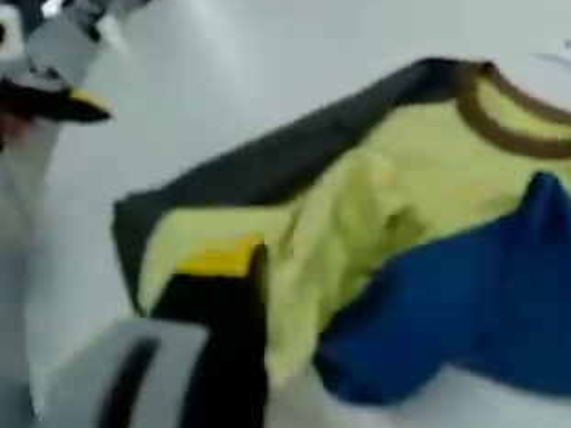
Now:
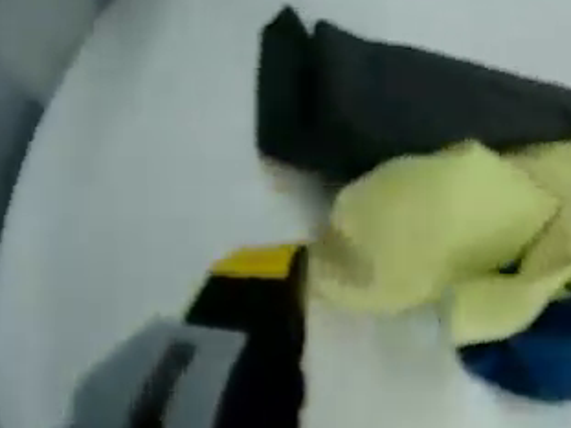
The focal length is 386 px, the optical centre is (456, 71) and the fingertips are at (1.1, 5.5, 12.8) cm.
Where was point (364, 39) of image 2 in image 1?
[161, 186]
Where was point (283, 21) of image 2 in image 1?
[120, 213]
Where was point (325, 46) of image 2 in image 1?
[134, 216]
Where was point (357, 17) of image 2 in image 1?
[185, 159]
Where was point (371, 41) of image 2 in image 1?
[169, 183]
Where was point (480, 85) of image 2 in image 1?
[247, 158]
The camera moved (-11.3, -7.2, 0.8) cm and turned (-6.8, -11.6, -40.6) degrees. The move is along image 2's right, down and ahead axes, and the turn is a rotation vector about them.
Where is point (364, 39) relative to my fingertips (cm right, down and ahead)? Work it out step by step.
Same point in image 1: (161, 186)
Lens distortion: too large to triangulate
Estimated depth ≈ 26.4 cm
Right of the camera ≈ -6.5 cm
Down from the camera ≈ -2.2 cm
From the fingertips = (right, down, depth) - fingertips = (-6.5, -2.2, 26.4) - (1.1, 5.5, 12.8) = (-7.6, -7.7, 13.6) cm
Between the fingers? no
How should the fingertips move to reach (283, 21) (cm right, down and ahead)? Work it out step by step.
Same point in image 1: (120, 213)
Lens distortion: too large to triangulate
Estimated depth ≈ 27.2 cm
Right of the camera ≈ -13.2 cm
Down from the camera ≈ -3.8 cm
From the fingertips = (right, down, depth) - fingertips = (-13.2, -3.8, 27.2) - (1.1, 5.5, 12.8) = (-14.3, -9.3, 14.4) cm
Between the fingers? no
